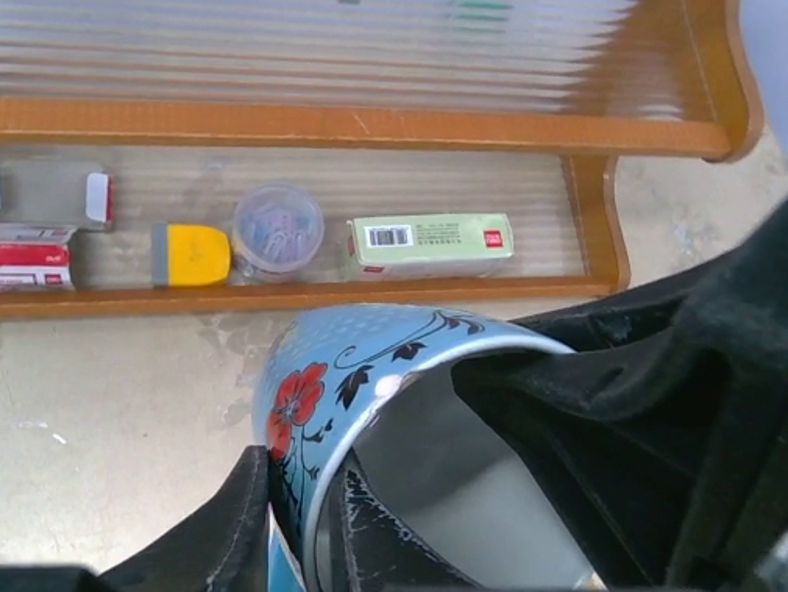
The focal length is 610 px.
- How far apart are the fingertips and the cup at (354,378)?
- 3.3cm
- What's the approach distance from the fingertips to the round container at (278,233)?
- 26.6cm
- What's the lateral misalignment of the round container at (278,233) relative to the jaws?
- 3.3cm left
